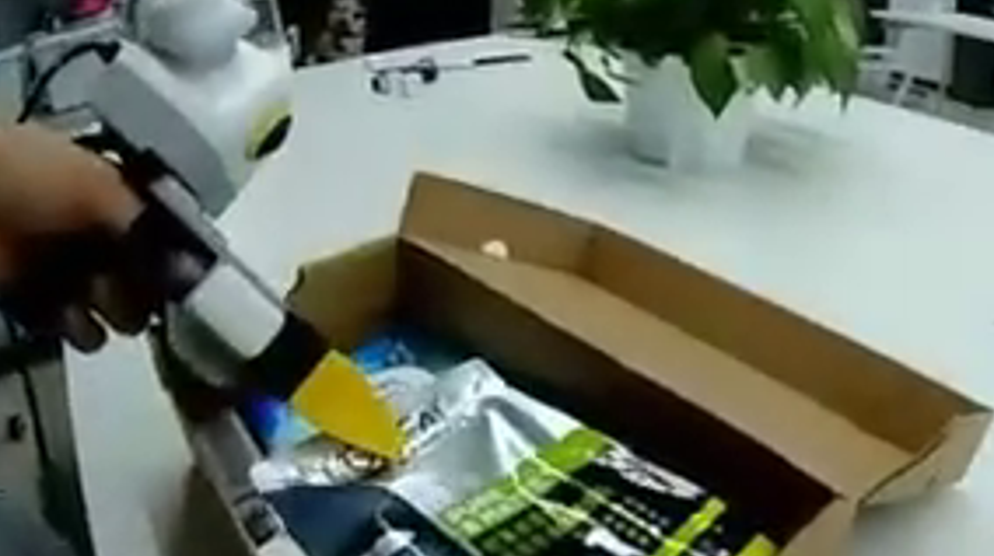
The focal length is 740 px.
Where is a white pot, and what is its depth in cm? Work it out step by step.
Pixel: (673, 127)
Edge pixels: (629, 105), (746, 128)
Size in pixels = √((746 − 629)² + (128 − 105)²) = 119 px
True size ≈ 13.1 cm
Depth = focal length × true size / size in pixels = 740 × 13.1 / 119 = 81.5 cm
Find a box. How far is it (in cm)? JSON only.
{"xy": [586, 347], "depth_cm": 30.1}
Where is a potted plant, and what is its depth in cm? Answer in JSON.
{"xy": [687, 15], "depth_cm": 65.3}
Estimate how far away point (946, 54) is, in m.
4.185
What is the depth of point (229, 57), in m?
0.242
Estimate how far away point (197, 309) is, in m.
0.228
